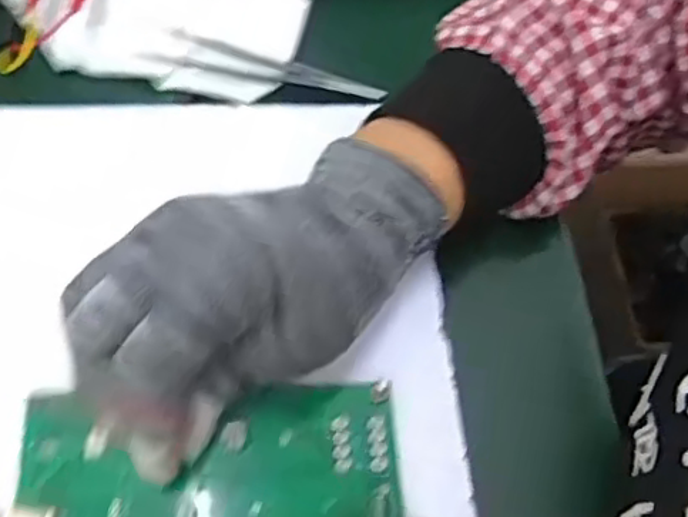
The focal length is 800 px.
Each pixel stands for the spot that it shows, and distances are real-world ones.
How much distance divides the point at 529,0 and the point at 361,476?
207mm

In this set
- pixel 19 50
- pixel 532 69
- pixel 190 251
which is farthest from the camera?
pixel 19 50

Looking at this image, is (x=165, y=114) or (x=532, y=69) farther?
(x=165, y=114)

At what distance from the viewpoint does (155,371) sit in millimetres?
247

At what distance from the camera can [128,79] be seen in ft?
1.243

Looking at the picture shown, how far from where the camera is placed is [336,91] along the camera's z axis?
0.378m

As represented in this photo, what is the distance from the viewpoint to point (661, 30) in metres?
0.337

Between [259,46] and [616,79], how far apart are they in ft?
0.536

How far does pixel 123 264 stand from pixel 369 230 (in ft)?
0.278

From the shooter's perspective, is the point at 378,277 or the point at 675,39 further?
the point at 675,39

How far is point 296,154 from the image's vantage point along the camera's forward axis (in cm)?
36.6

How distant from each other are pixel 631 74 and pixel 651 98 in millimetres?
21

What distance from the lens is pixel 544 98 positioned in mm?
318

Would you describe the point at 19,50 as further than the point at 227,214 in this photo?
Yes

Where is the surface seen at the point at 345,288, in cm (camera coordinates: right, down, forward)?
(0.0, 1.0, 27.1)

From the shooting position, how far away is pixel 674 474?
0.254 metres

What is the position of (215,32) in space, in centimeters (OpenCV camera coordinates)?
(-6.2, -11.0, 38.4)

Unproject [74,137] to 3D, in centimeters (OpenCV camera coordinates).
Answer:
(-11.9, -5.4, 34.9)

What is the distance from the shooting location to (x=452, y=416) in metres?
0.309

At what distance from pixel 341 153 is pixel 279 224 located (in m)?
0.060

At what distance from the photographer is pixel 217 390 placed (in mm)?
276

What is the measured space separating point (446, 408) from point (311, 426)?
53 mm

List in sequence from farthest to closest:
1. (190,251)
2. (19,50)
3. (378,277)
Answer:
(19,50), (378,277), (190,251)
